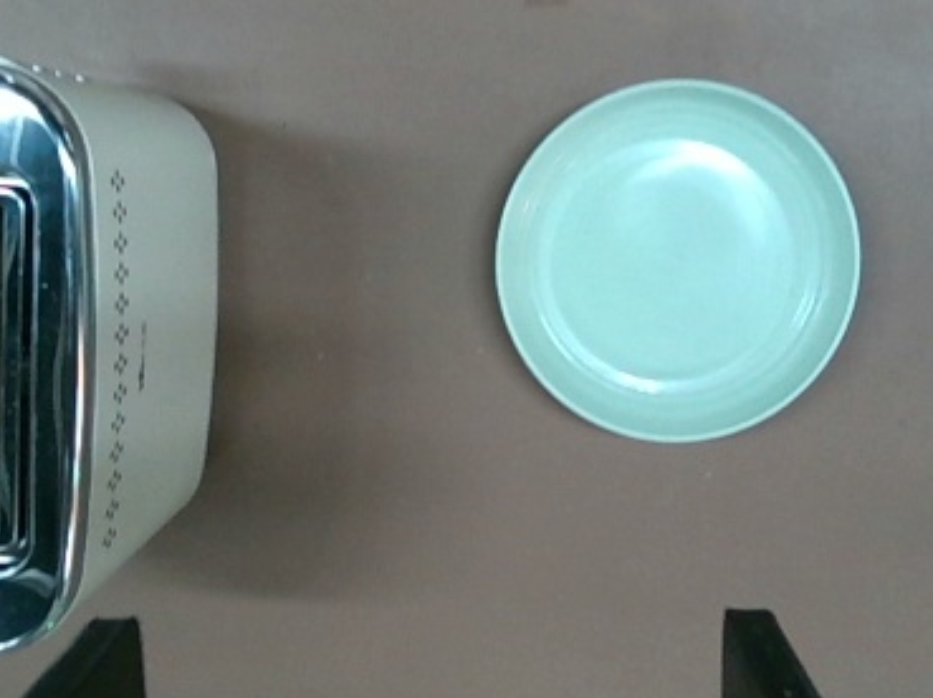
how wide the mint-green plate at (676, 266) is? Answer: around 198 millimetres
